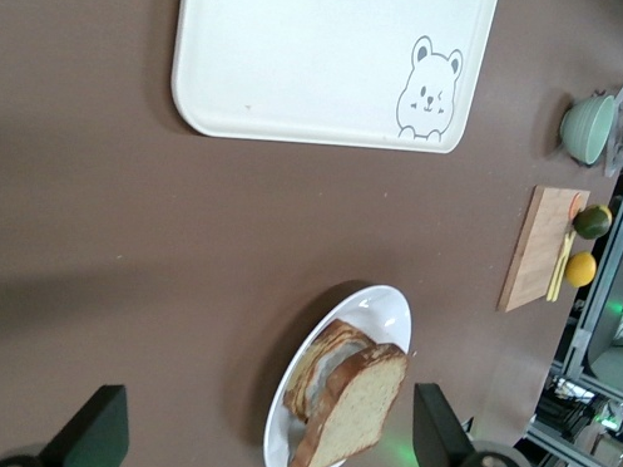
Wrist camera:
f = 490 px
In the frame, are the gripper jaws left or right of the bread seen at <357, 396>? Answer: left
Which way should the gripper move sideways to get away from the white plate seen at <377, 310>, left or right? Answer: left
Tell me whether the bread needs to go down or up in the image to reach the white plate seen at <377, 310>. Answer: up
